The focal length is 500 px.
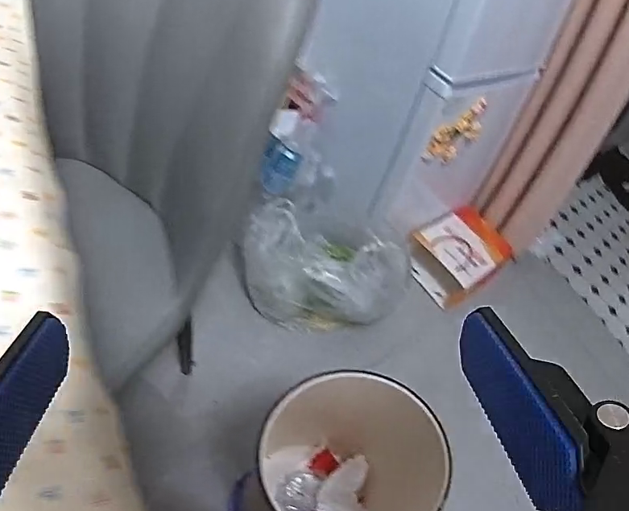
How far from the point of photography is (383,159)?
3.589ft

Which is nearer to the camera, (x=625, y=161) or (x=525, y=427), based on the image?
(x=525, y=427)

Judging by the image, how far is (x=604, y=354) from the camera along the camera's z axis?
134.7cm

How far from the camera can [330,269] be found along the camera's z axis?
1040 mm

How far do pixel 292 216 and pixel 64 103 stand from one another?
1.709 ft

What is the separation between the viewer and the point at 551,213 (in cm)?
130.2

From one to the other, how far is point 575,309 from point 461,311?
0.459 metres

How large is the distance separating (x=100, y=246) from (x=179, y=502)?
527mm

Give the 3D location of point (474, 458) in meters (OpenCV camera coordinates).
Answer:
(0.376, 0.480, 1.046)

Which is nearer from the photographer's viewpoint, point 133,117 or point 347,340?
point 133,117

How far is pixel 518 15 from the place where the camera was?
0.858m

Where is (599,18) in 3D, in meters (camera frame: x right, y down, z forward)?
(0.704, -0.527, 0.943)

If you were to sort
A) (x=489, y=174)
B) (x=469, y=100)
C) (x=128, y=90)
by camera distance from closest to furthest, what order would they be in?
1. (x=128, y=90)
2. (x=469, y=100)
3. (x=489, y=174)

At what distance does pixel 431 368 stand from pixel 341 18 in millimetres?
854

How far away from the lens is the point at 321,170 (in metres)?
1.196

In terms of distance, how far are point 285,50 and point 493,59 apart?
2.163ft

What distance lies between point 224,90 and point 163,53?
0.143 metres

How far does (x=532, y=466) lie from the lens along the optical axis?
0.267 ft

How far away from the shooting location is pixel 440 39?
2.817 ft

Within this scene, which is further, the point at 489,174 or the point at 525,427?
the point at 489,174

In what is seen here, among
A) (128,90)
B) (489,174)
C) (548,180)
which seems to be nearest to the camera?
(128,90)

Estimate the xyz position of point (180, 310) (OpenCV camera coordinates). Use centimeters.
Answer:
(-16.4, 7.1, 60.1)

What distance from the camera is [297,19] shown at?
434mm
